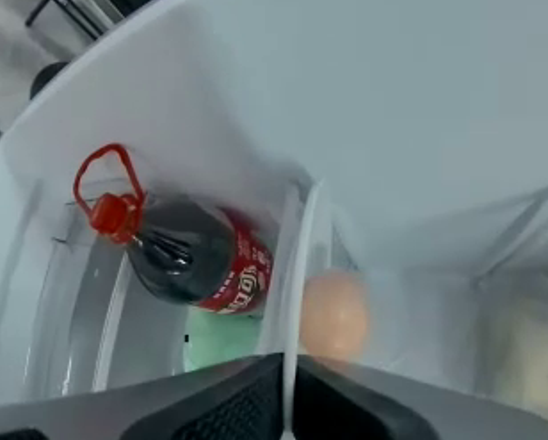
### Find a cola bottle and give the pixel. Don't guess: give "n/a" if it isn't shown.
(194, 257)

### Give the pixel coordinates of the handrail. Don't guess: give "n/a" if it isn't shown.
n/a

